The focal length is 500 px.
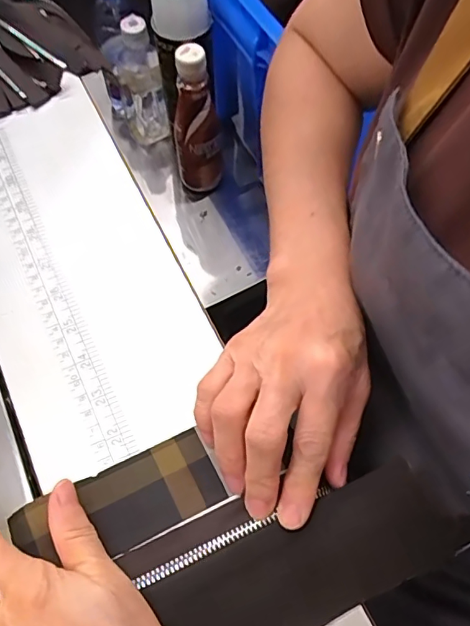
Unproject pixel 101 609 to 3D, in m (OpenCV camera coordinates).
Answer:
(-0.055, 0.122, 0.184)

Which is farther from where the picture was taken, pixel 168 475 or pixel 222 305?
pixel 222 305

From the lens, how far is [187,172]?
0.69 m

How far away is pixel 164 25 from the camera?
2.171ft

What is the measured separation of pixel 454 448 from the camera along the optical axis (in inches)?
7.97

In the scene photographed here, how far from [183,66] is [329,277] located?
39.6cm

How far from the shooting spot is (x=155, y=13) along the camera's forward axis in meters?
0.64

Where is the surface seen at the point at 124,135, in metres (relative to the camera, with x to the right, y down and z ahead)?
(-0.159, -0.243, 0.784)

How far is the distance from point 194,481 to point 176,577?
47 millimetres

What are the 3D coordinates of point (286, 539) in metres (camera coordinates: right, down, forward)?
(0.025, 0.110, 0.222)

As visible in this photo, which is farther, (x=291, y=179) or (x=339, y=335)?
(x=291, y=179)

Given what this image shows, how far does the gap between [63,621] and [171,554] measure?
5.7cm

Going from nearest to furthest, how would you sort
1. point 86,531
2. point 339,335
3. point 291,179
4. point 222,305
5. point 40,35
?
point 86,531 < point 339,335 < point 291,179 < point 40,35 < point 222,305

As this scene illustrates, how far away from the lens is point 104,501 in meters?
0.24

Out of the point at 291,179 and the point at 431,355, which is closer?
the point at 431,355

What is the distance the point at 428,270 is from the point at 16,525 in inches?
8.52

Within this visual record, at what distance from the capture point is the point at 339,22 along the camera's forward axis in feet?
1.09

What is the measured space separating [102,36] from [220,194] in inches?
10.44

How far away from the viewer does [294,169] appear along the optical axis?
33.1 centimetres

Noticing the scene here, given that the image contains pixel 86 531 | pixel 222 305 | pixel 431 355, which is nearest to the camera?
pixel 431 355

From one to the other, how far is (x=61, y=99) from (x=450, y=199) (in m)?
0.32

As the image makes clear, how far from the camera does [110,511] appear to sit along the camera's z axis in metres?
0.23

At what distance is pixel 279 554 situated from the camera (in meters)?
0.22
